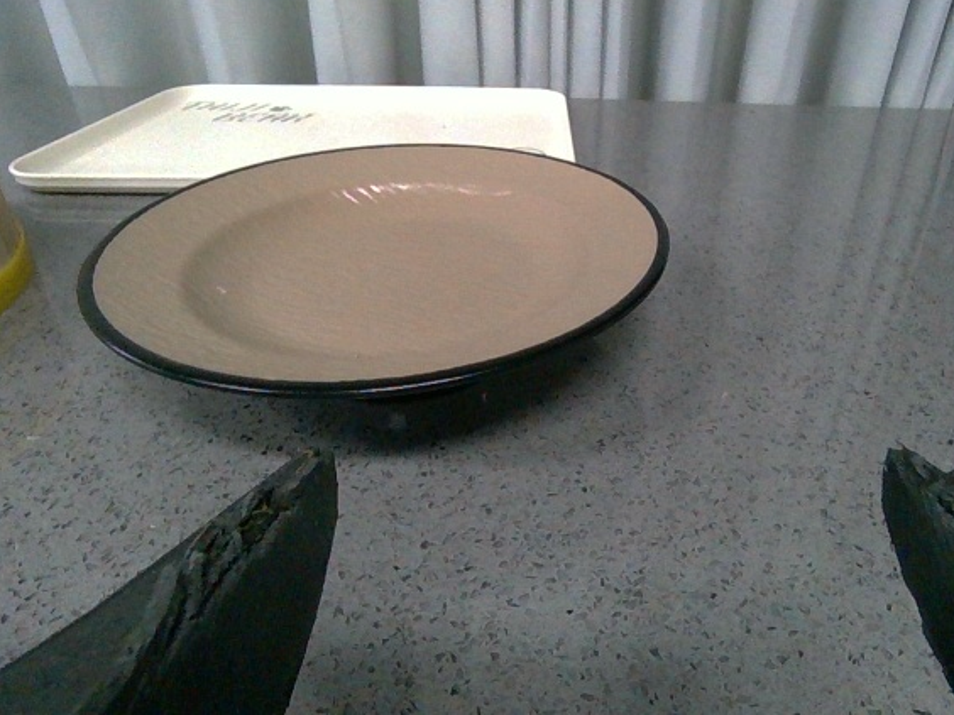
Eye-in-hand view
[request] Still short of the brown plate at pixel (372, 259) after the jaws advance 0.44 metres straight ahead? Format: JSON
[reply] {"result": false}
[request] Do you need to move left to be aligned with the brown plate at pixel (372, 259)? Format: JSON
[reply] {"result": true}
